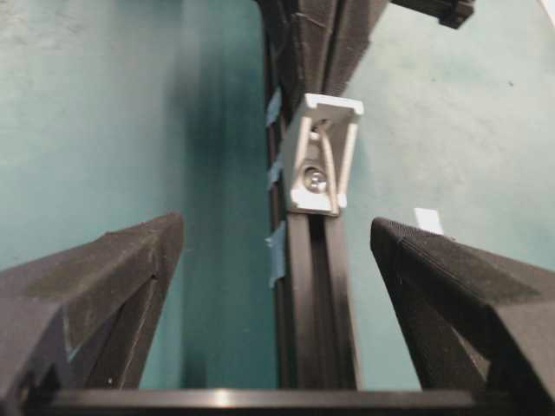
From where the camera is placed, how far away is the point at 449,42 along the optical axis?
1.055ft

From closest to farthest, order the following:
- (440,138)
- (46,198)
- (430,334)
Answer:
(430,334)
(46,198)
(440,138)

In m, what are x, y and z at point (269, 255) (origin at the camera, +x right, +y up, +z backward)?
(0.000, -0.019, -0.211)

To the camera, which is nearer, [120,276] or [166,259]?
[120,276]

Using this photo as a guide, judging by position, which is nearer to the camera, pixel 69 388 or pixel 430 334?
pixel 69 388

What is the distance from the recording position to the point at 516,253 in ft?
0.810

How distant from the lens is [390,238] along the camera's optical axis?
150mm

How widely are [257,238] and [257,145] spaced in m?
0.046

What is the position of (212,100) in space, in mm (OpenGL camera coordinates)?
(-25, 46, -245)

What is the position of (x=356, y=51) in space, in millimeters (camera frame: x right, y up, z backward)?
(29, 51, -183)

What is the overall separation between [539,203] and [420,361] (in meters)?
0.172

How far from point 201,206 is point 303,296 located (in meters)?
0.067

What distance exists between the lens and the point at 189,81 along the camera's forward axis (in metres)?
0.246

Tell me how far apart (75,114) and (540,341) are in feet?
0.614

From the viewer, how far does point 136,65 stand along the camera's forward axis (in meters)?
0.243

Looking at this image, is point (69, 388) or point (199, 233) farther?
point (199, 233)

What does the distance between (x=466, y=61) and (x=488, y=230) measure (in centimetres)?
11.6

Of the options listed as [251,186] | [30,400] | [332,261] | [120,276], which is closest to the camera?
[30,400]

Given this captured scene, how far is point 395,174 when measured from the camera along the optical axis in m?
0.252

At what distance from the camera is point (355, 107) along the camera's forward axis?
0.174 m

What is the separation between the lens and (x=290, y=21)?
184 mm

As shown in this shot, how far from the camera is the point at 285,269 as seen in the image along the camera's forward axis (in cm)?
17.4
